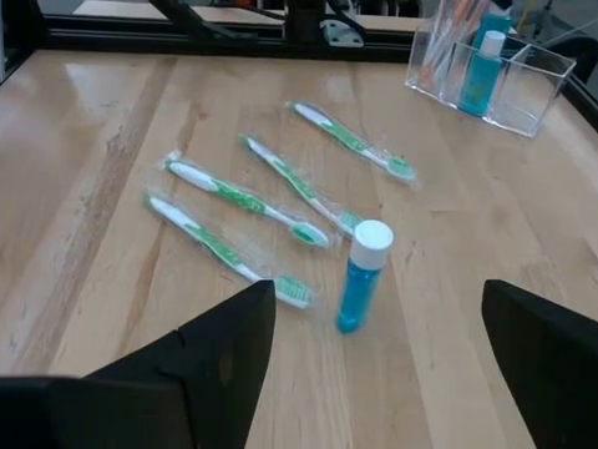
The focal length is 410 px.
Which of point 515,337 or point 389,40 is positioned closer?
point 515,337

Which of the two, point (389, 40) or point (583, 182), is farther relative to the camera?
point (389, 40)

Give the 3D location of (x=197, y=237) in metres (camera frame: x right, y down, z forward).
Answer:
(-0.080, 0.011, 0.333)

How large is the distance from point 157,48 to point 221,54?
0.083 m

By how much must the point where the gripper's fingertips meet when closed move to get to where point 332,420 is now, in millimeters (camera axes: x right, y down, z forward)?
(-2, 98, 131)

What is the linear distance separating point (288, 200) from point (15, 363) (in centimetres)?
22.4

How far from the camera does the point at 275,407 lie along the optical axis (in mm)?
245

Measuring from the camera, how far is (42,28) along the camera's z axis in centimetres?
55.0

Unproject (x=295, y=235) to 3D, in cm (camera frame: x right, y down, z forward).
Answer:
(-0.2, 0.9, 33.2)

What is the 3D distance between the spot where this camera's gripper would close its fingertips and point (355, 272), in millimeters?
129

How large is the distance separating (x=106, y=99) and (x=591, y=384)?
0.524 m

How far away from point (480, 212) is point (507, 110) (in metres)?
0.165

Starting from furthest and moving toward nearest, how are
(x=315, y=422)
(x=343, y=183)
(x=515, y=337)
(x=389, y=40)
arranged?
1. (x=389, y=40)
2. (x=343, y=183)
3. (x=315, y=422)
4. (x=515, y=337)

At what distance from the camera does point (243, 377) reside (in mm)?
83

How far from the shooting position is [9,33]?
53.1 cm

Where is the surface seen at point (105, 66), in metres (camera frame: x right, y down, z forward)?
(-0.243, -0.199, 0.534)

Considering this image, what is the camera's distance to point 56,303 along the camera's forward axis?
29.5cm

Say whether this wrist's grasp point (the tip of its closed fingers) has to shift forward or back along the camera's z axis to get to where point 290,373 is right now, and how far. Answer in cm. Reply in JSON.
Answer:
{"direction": "forward", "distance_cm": 15.1}

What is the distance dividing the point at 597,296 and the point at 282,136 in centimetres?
32.9

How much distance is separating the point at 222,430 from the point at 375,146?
1.274ft

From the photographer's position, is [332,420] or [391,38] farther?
[391,38]

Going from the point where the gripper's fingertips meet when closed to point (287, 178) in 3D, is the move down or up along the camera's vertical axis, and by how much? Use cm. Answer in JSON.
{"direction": "up", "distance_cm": 6.2}

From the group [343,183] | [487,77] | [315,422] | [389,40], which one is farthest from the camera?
[389,40]

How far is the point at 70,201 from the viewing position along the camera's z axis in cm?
36.5

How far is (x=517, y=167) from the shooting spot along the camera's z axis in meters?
0.409

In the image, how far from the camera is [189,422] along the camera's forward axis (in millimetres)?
62

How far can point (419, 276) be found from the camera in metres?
0.312
